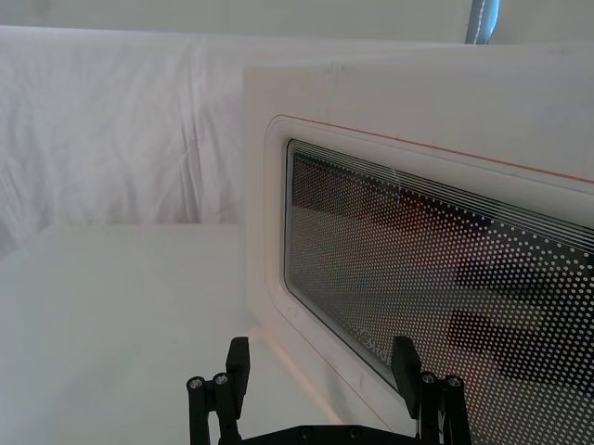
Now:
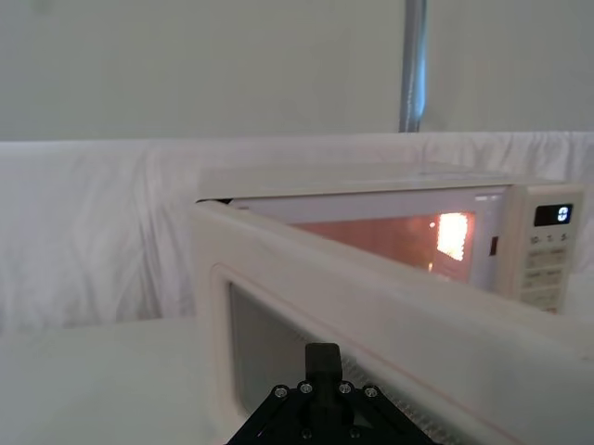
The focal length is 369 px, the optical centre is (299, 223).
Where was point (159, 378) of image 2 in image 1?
[198, 272]
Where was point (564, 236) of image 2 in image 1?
out of view
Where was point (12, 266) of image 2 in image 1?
[58, 160]
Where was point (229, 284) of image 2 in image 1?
[288, 142]
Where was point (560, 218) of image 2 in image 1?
out of view
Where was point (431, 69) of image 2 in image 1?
out of view
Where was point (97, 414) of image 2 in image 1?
[139, 295]
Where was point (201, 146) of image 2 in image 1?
[250, 44]
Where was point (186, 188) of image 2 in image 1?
[231, 90]
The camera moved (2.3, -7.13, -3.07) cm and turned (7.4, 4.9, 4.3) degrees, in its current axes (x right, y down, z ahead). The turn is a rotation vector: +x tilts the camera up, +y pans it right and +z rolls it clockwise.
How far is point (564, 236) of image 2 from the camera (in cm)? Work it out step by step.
Match in image 1: out of view, so can't triangulate
Depth by eye ~ 42.9 cm
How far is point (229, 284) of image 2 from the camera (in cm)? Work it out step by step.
Match in image 1: (288, 142)
Lens distortion: small
Without the rotation = (288, 142) rotated by (-7.4, -4.9, -4.3) degrees = (253, 193)
Disparity in y = 193 - 284 = -91 px
Pixels from centre = 193 - 223 = -30 px
Depth = (focal length * move down - pixels from centre * move ahead) / disparity = (369 * (-7.13) - (-30) * (-3.07)) / (-91) = (-2630.97 - 92.1) / (-91) = -2723.07 / (-91) = 29.9 cm
